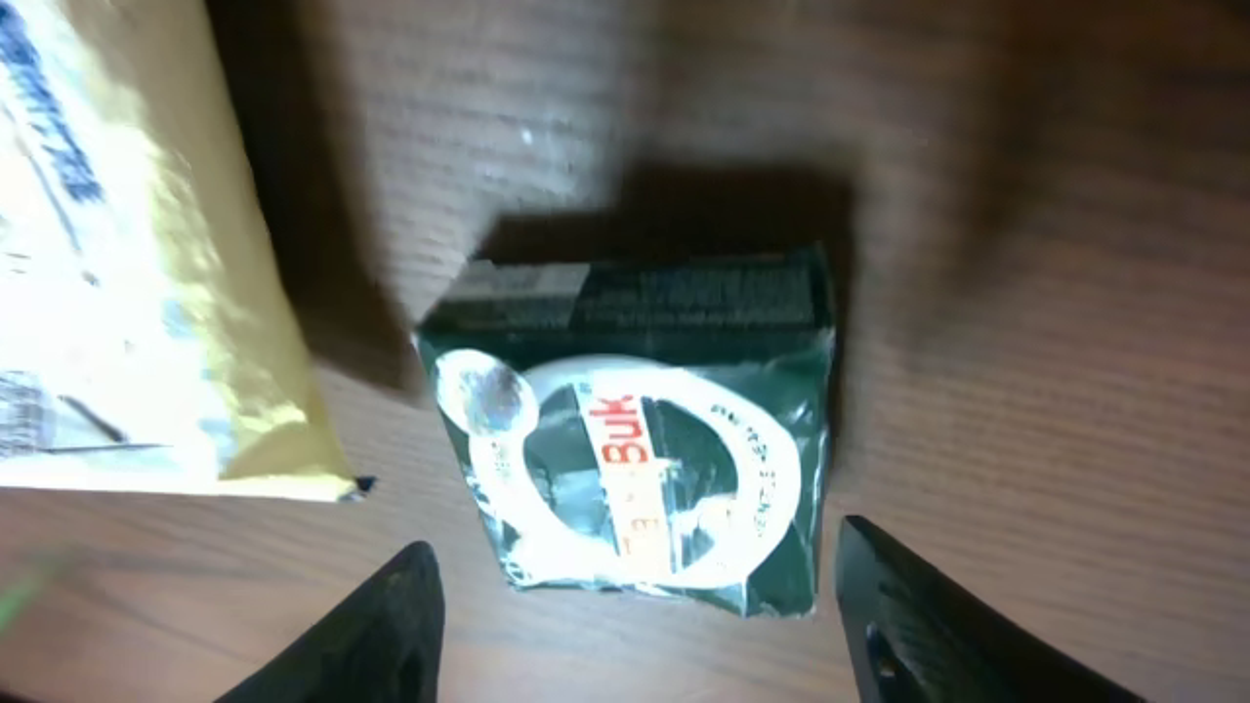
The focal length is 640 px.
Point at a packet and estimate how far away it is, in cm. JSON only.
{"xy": [631, 373], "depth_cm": 8.7}
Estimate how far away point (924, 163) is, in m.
0.091
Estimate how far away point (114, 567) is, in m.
0.218
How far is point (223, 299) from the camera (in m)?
0.093
